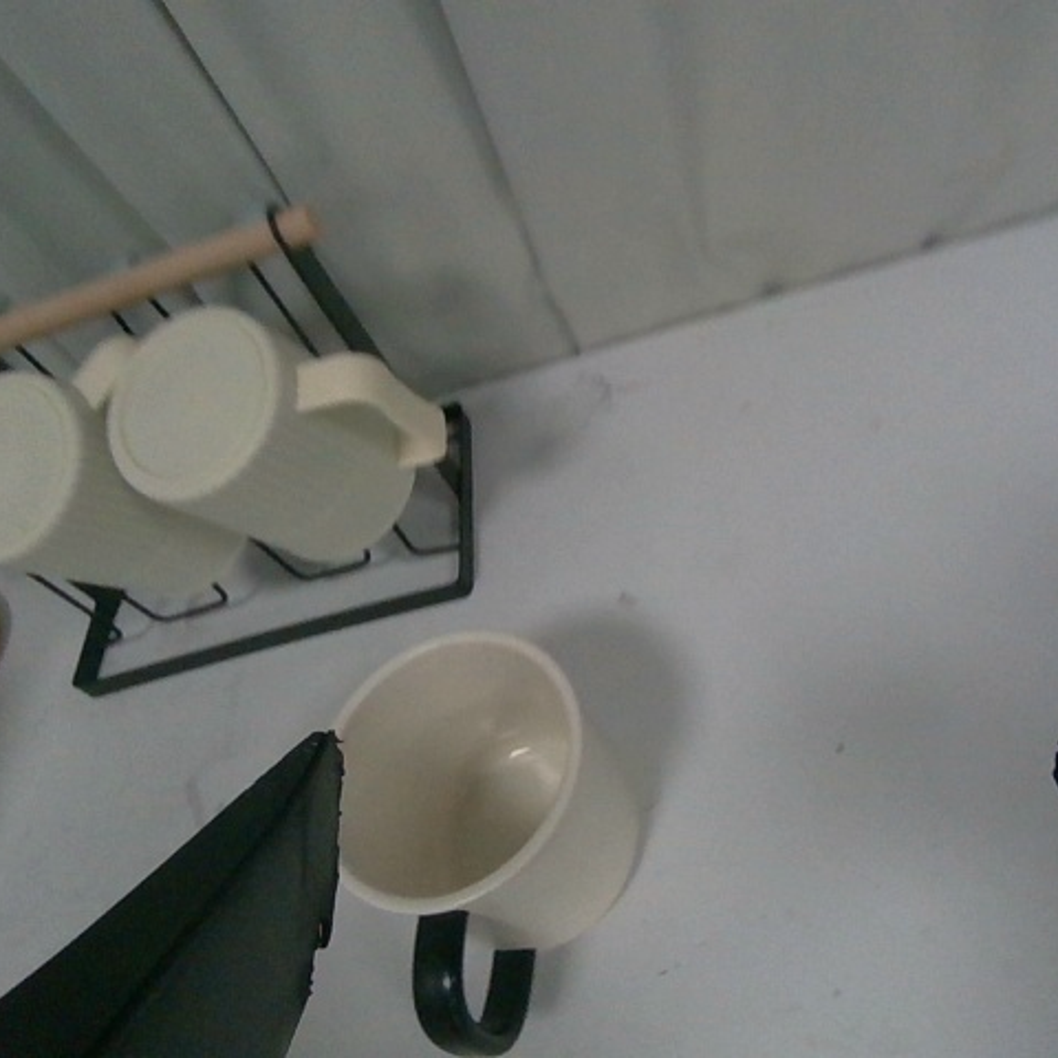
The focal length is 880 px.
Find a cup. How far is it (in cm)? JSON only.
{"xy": [490, 816], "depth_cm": 36.2}
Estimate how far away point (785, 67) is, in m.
0.371
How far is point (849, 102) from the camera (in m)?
0.390
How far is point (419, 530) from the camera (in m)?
0.457
